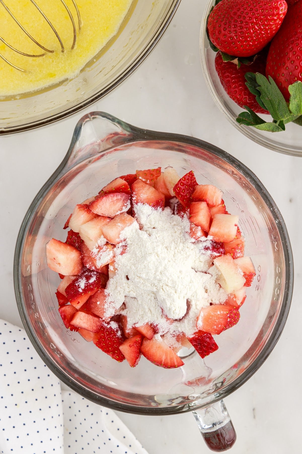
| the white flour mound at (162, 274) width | 93 millimeters |
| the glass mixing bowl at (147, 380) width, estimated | 208 millimeters |
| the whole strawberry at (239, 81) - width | 35 millimeters |
